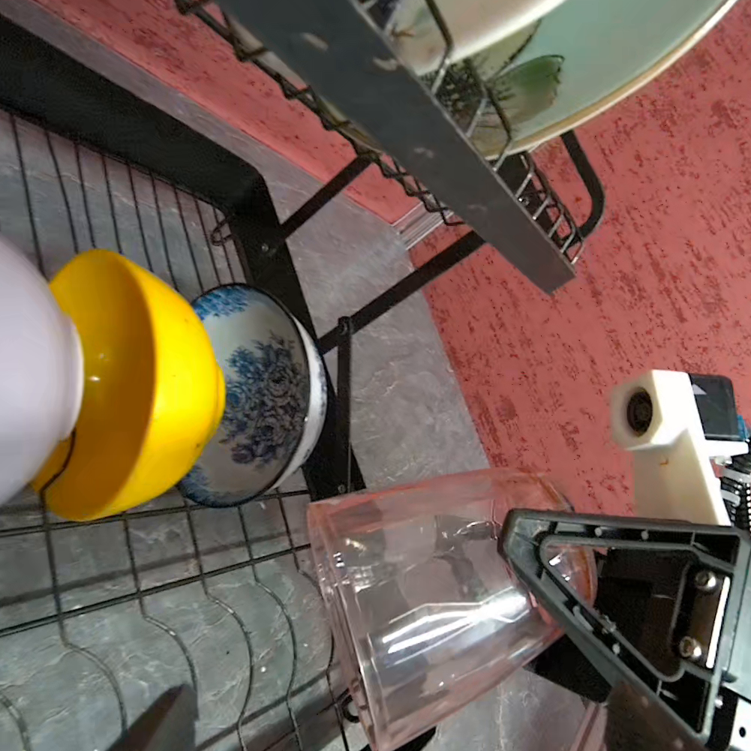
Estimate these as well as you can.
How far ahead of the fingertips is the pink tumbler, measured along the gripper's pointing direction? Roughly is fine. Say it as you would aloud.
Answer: six centimetres
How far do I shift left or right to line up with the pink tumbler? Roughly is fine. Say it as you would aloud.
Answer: one centimetre to the right
